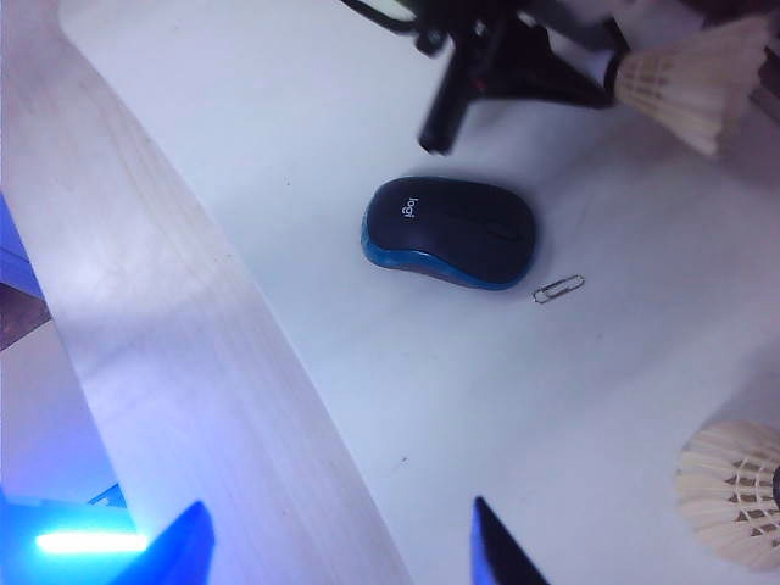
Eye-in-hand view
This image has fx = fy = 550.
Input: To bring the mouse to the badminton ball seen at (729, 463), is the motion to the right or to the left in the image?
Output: Right
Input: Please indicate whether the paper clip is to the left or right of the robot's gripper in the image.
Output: Right
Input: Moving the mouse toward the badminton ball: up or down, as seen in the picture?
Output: Down
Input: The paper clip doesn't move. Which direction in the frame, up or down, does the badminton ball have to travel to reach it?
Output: Up
